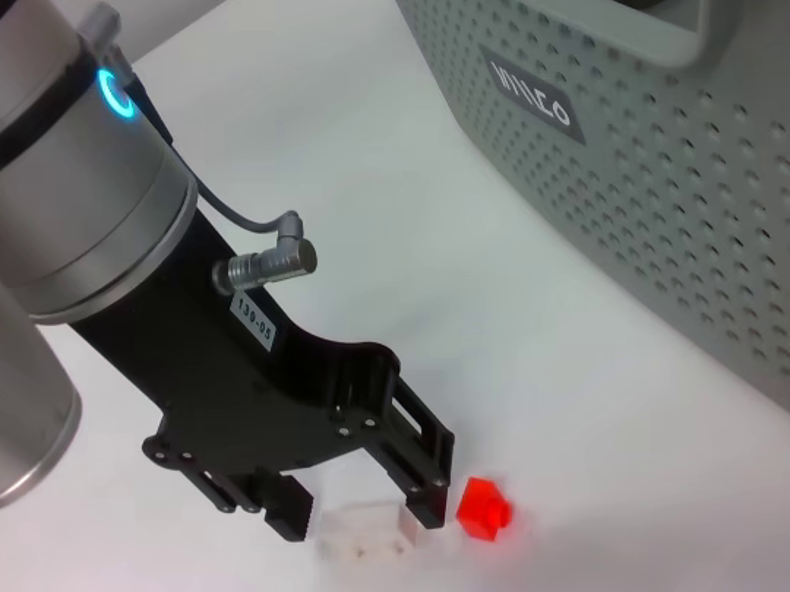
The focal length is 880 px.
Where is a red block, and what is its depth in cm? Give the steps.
Pixel: (483, 507)
Edge pixels: (476, 539), (495, 482)
Apparent size = √((495 - 476)² + (539 - 482)²) = 60 px
Physical size ≈ 2.0 cm
Distance from the camera = focal length × physical size / apparent size = 880 × 2.0 / 60 = 29.3 cm
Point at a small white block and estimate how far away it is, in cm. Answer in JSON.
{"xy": [366, 535], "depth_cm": 31.5}
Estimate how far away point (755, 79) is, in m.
0.181
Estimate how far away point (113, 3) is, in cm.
70.2
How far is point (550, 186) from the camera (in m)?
0.336
